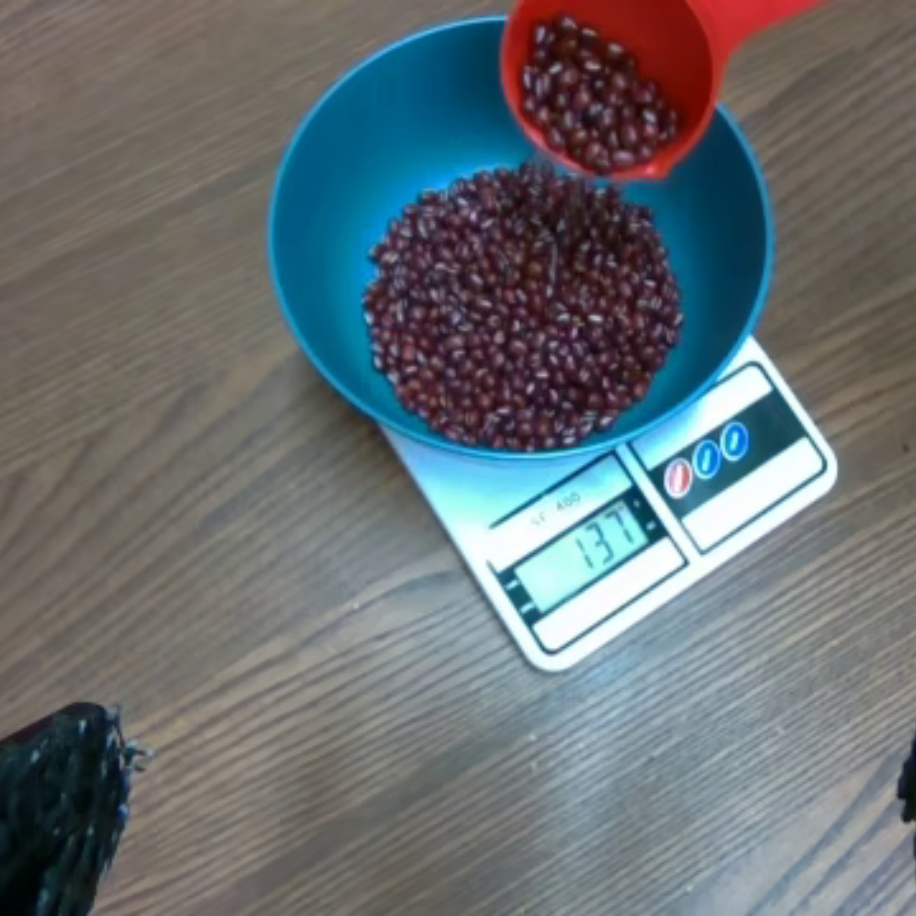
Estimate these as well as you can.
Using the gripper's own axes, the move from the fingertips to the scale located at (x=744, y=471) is 0.089 meters right, 0.082 meters down and 0.233 meters forward.
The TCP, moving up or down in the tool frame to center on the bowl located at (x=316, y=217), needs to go 0.020 meters up.
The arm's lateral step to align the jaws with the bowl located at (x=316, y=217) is 0.076 meters left.
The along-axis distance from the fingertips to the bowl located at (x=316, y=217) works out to 0.237 meters.
